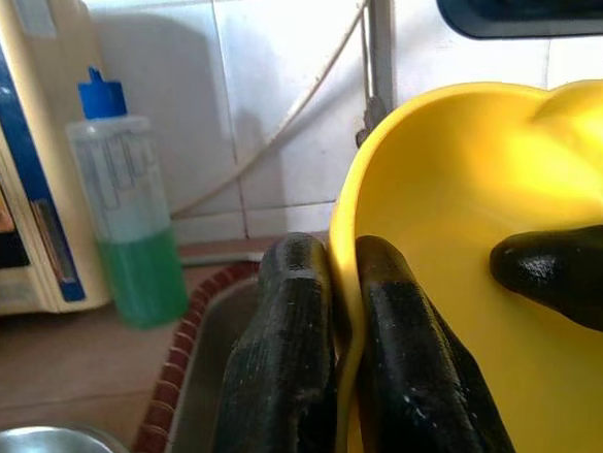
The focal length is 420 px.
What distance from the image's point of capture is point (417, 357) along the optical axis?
0.06 metres

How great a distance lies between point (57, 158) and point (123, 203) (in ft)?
0.18

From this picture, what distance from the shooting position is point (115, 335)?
346 mm

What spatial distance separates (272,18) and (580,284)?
426 millimetres

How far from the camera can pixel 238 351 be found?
0.209ft

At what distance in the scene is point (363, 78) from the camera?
47.2 cm

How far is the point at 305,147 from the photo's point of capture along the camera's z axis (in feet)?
1.63

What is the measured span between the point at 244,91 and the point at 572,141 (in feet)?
1.27

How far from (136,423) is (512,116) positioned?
262mm

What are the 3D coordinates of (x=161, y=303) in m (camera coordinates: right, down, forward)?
(-0.118, 0.065, 0.350)

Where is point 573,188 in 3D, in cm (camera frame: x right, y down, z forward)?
(9.7, -1.4, 14.6)

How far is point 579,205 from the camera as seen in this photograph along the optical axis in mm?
146

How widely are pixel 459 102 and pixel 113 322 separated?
34.5 centimetres

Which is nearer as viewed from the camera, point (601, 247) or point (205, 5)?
point (601, 247)

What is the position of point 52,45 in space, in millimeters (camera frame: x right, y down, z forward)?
(-187, -135, 313)

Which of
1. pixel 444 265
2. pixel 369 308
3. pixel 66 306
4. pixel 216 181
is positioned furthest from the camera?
pixel 216 181

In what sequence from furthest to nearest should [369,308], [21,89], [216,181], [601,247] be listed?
[216,181]
[21,89]
[601,247]
[369,308]

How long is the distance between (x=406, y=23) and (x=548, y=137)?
37.3 centimetres

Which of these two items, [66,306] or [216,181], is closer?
[66,306]

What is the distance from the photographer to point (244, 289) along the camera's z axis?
17.21 inches

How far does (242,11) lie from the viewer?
449 millimetres

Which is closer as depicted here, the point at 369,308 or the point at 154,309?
the point at 369,308

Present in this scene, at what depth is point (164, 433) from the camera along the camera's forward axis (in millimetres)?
250
